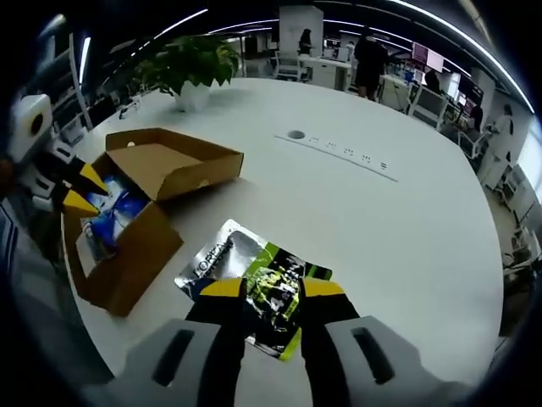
> please estimate depth for the spot at pixel 203,286
A rough figure will do.
18cm
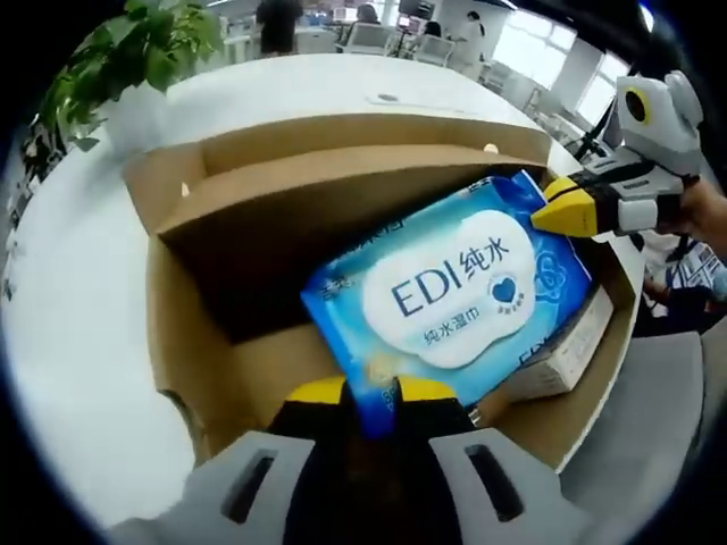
> please estimate depth for the spot at pixel 446,177
A rough figure will do.
13cm
